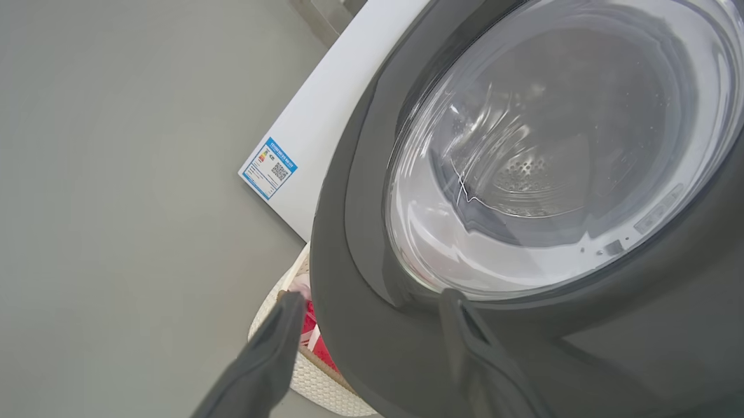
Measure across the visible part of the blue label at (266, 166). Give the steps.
Actual span ~ 7.4 cm
Endpoints: (254, 156), (284, 183)
Apparent span = sqrt((284 - 254)**2 + (183 - 156)**2) = 40 px
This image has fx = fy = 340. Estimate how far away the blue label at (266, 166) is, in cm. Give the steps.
Distance from the camera = focal length * actual span / apparent span = 340 * 7.4 / 40 = 62.9 cm
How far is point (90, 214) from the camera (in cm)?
47.9
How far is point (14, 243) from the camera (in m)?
0.404
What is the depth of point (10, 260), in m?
0.393
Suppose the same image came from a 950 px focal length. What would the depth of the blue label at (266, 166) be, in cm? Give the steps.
Distance from the camera = focal length * actual span / apparent span = 950 * 7.4 / 40 = 175.8 cm
